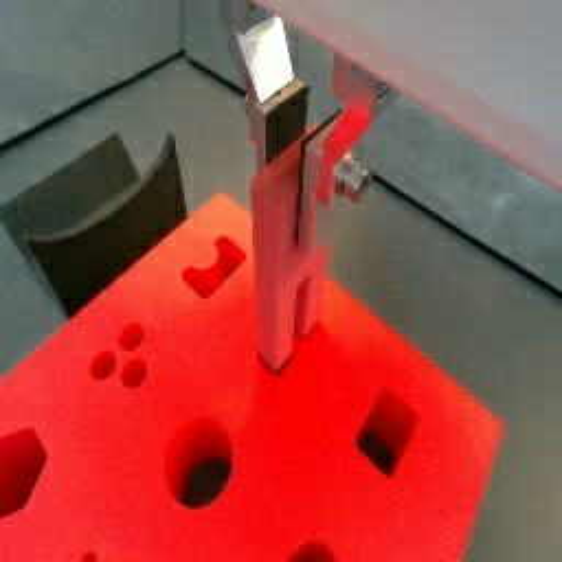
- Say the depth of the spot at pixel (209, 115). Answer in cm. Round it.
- It's roughly 42 cm from the lens.
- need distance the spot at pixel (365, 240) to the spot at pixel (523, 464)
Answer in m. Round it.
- Close to 0.17 m.
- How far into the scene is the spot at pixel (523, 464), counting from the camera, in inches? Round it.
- It's about 9 in away.
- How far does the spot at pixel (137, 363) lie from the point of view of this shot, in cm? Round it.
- I'd say 20 cm.
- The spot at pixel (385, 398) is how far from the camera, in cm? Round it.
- I'd estimate 20 cm.
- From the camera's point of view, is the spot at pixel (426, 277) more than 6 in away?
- Yes.
